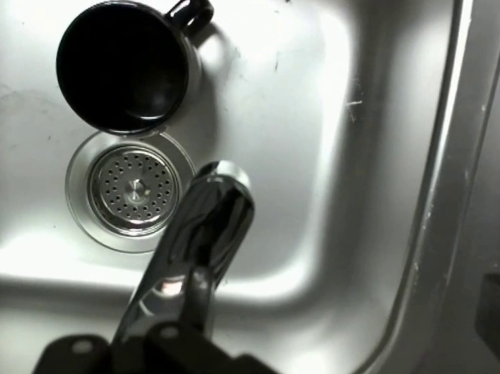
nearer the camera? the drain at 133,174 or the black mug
the black mug
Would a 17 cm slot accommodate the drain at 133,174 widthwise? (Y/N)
Y
